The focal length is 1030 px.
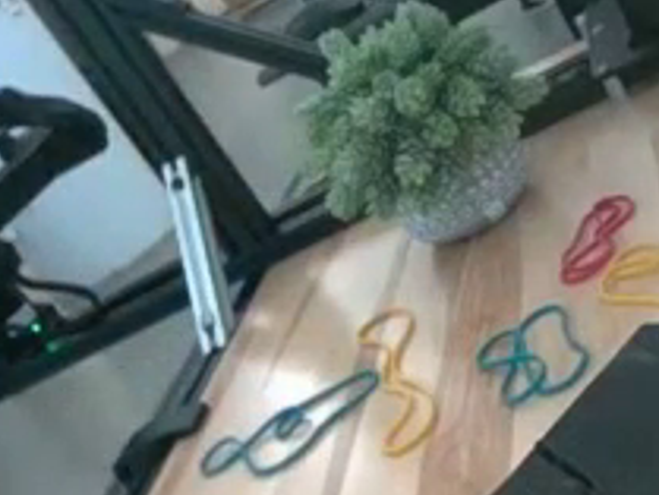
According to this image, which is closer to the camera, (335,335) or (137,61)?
(335,335)

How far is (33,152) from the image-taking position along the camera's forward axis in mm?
1061

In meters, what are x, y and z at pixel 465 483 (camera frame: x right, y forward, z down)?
(0.057, 0.431, 0.098)

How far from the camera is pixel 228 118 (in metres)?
0.850

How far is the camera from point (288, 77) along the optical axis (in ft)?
2.697

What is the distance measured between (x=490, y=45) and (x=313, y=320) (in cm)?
21.0

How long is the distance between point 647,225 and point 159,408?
0.350 m

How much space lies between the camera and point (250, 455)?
0.572m

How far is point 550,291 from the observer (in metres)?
0.522

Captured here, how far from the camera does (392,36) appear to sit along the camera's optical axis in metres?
0.605

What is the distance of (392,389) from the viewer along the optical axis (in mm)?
536

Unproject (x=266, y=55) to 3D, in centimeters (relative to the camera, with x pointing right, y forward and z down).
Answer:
(-4.2, 76.7, -13.9)

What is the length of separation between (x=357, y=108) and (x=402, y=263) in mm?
128

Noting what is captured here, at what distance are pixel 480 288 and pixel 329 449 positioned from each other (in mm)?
122

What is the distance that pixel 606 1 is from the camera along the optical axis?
32.01 inches

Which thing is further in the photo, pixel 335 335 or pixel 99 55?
pixel 99 55

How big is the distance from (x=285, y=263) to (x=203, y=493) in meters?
0.277

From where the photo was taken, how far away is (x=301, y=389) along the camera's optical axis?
1.978ft

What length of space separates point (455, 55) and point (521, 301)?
155 mm

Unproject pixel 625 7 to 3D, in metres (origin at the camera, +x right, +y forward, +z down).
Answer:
(0.208, 0.699, -0.170)
